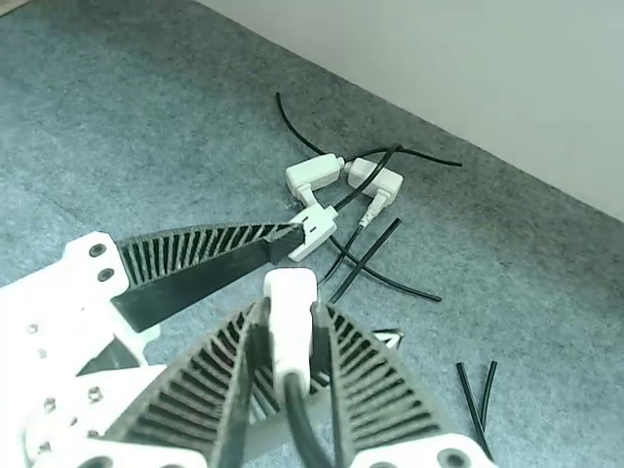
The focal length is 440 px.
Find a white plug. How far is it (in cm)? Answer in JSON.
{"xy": [289, 287], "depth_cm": 12.0}
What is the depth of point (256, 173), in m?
0.438
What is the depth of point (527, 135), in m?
0.441
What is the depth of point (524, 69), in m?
0.393
